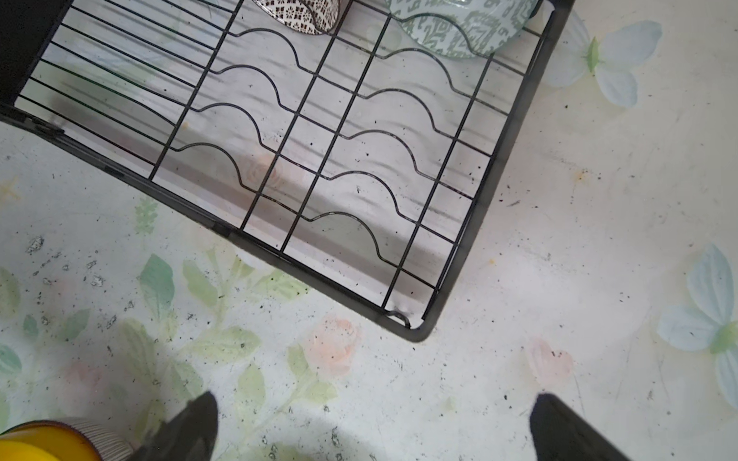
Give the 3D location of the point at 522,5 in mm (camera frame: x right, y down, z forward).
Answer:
(110, -150, 228)

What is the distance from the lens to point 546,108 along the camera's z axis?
0.908ft

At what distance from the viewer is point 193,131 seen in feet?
0.958

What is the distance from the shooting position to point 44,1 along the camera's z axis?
287mm

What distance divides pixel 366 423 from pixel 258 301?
129 mm

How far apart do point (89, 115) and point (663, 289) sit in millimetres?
521

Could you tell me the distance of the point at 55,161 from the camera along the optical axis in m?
0.306

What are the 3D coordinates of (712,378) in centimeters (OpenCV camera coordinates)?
(26.9, 10.7, 24.5)

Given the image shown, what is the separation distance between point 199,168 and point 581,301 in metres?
0.342

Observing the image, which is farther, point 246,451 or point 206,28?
point 206,28

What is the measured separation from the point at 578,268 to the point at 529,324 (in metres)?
0.060

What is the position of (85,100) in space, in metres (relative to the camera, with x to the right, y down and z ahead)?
(-0.264, -0.114, 0.305)

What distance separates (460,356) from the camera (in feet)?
0.854

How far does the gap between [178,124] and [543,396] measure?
321 mm

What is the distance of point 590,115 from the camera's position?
274 millimetres

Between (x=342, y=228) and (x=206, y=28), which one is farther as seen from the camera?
(x=206, y=28)

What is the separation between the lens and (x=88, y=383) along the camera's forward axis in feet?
0.925

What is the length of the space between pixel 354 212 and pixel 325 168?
0.043m

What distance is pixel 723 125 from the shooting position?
0.870 feet

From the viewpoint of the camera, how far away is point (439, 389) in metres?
0.259

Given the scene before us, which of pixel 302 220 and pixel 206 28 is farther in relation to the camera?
pixel 206 28
